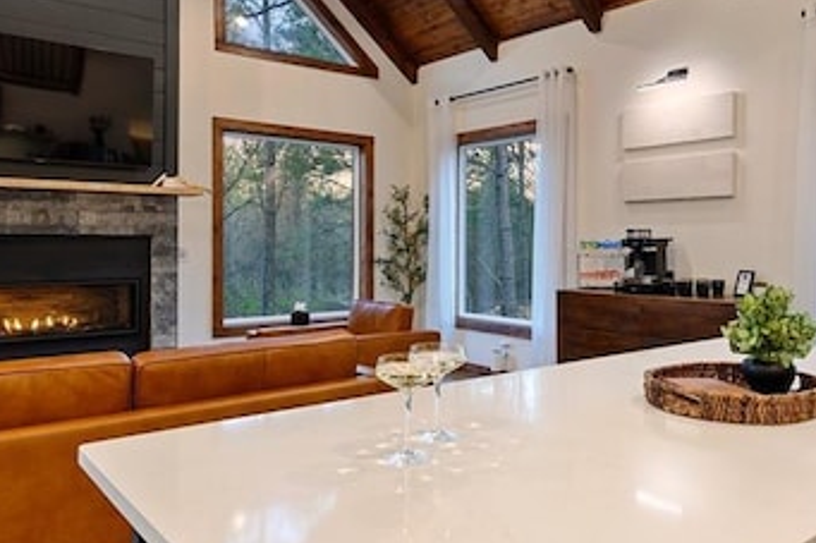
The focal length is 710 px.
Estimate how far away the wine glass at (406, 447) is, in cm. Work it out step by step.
Endpoints: (402, 355), (402, 466)
Actual size ≈ 19.6 cm
Size in the image = 466 − 355 = 111 px
Depth = focal length × actual size / size in the image = 710 × 19.6 / 111 = 125.4 cm
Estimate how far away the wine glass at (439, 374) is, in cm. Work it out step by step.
Endpoints: (436, 343), (436, 443)
Actual size ≈ 18.4 cm
Size in the image = 443 − 343 = 100 px
Depth = focal length × actual size / size in the image = 710 × 18.4 / 100 = 130.6 cm
